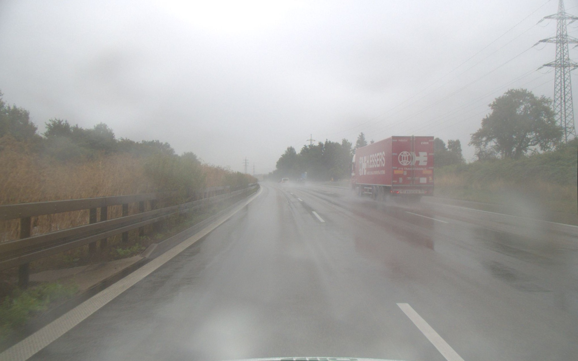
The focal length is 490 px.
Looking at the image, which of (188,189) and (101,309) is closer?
(101,309)

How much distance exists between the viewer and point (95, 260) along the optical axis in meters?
9.03

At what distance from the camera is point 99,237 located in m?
8.86

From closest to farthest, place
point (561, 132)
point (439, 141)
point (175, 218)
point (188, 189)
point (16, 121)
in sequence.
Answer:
point (175, 218), point (188, 189), point (439, 141), point (16, 121), point (561, 132)

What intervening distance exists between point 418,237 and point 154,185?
18.9m

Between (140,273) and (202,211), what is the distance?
10574 millimetres

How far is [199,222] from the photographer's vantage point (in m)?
16.6

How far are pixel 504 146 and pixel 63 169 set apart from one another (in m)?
79.8

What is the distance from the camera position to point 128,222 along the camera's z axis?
1024cm

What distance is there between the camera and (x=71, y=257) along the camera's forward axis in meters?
9.22

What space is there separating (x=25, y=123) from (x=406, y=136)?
173ft

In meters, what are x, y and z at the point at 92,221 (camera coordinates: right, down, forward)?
(-3.88, 0.80, 9.37)

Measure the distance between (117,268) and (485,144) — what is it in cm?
2232

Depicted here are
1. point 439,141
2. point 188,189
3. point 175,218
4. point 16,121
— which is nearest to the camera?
point 175,218

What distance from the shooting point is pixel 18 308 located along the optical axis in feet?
17.5

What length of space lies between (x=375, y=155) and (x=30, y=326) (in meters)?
25.1

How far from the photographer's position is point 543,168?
35263 millimetres

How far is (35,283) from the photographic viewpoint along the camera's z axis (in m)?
5.98

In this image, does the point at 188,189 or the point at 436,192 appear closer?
the point at 188,189

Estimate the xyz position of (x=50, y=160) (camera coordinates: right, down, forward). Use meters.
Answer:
(-4.56, -0.30, 9.13)

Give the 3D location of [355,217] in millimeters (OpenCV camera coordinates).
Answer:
(3677, 2227, 28868)

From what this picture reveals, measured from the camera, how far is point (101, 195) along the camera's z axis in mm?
9710
